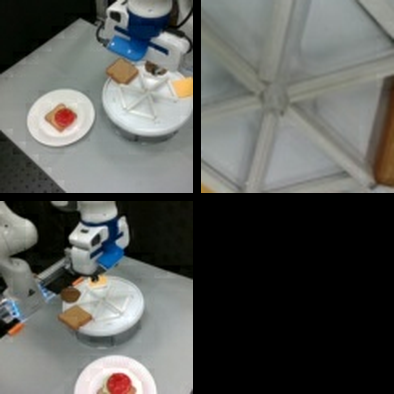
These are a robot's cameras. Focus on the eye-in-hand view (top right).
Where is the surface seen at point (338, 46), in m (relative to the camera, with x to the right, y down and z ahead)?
(0.026, -0.031, 0.206)

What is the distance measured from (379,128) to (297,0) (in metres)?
0.10

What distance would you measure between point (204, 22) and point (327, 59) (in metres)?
0.08

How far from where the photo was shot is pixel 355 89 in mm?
217

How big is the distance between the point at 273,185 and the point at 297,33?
11.3 cm

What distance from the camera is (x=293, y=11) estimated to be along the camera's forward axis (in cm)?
18.7

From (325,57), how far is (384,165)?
84 mm

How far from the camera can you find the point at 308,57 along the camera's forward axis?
0.21m

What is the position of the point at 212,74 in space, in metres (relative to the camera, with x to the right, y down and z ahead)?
(-0.054, -0.014, 0.212)

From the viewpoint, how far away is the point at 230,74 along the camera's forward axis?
0.21 metres

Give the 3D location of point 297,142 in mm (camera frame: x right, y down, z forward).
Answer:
(0, 32, 231)

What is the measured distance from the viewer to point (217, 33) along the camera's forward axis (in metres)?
0.20

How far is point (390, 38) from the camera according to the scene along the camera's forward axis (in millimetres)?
203

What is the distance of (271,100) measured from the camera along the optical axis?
20.1 cm

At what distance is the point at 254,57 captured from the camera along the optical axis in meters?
0.20

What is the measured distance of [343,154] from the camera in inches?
8.32

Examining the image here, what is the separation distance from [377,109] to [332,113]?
0.03m

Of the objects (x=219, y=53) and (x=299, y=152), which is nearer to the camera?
(x=219, y=53)
